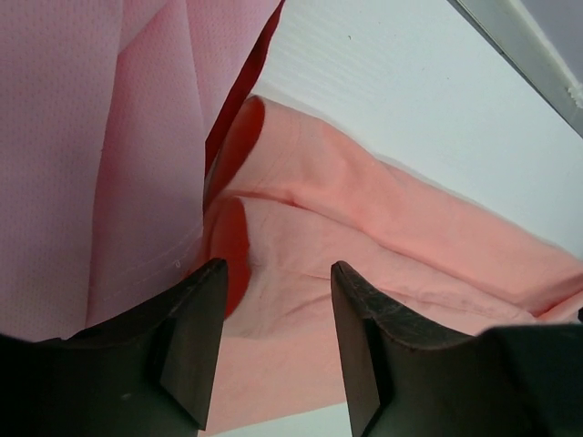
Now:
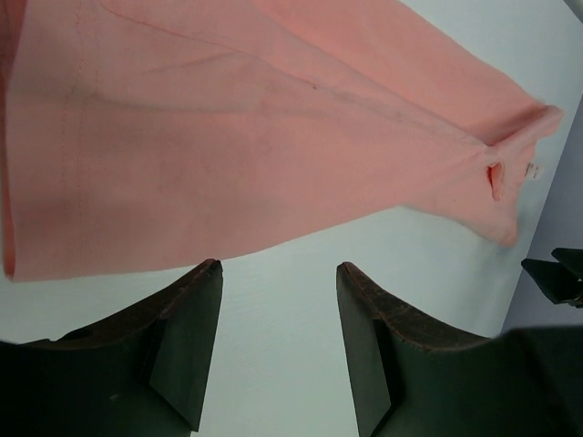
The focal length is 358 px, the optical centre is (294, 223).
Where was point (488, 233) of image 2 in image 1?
hidden
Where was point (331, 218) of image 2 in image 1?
hidden
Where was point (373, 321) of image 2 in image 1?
on the gripper
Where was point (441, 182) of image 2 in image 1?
hidden
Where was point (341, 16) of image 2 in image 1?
[436, 240]
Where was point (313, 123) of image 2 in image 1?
hidden
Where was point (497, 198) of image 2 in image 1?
hidden
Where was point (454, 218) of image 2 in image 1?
hidden
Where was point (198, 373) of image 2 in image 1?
on the gripper
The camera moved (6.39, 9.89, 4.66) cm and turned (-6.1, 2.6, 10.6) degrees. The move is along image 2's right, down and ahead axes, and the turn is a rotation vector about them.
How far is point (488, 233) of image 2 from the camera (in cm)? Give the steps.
Match in image 1: hidden, so can't triangulate
Estimated depth: about 51.0 cm
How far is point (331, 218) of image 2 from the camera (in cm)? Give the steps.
Match in image 1: hidden, so can't triangulate
Estimated depth: about 29.1 cm
